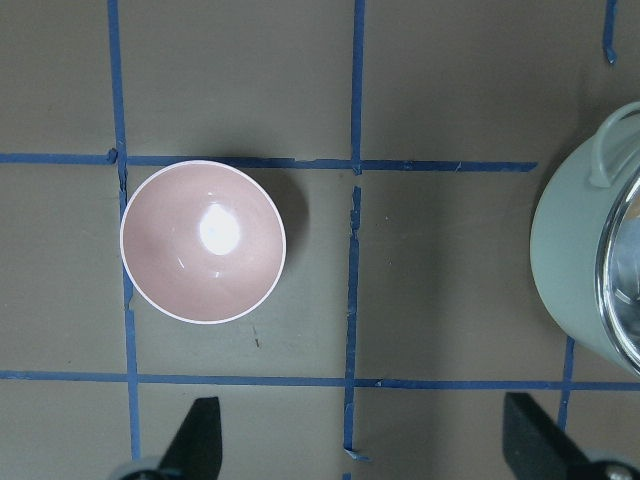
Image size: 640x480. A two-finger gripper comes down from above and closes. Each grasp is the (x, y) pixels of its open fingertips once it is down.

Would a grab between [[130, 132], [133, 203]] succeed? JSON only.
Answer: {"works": false, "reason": "finger_hits_object"}

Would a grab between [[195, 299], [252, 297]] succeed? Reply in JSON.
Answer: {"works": false, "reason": "too_narrow"}

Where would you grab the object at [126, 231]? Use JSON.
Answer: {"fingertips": [[160, 164], [210, 234]]}

